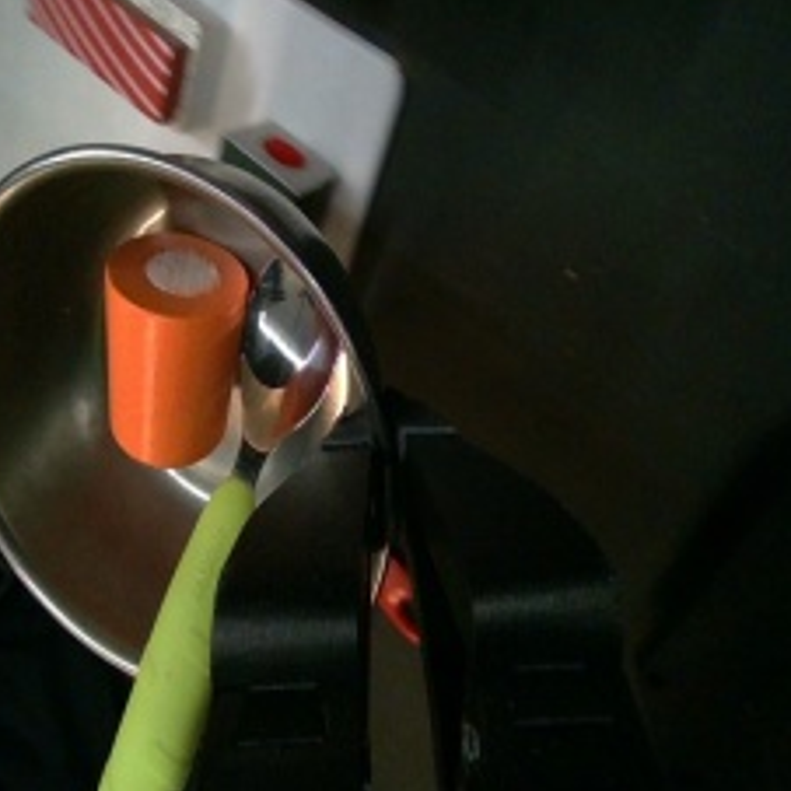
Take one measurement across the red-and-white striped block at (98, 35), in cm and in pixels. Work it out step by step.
Real size ≈ 2.9 cm
Edge pixels: (80, 59), (125, 1)
Apparent size = √((125 - 80)² + (59 - 1)²) = 73 px
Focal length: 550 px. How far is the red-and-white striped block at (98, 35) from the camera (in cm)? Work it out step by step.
Distance from the camera = focal length · real size / apparent size = 550 · 2.9 / 73 = 21.8 cm
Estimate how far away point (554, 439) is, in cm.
22.7
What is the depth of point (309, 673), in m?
0.07
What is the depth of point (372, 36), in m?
0.21
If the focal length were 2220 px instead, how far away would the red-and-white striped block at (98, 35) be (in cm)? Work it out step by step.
Distance from the camera = focal length · real size / apparent size = 2220 · 2.9 / 73 = 88.2 cm
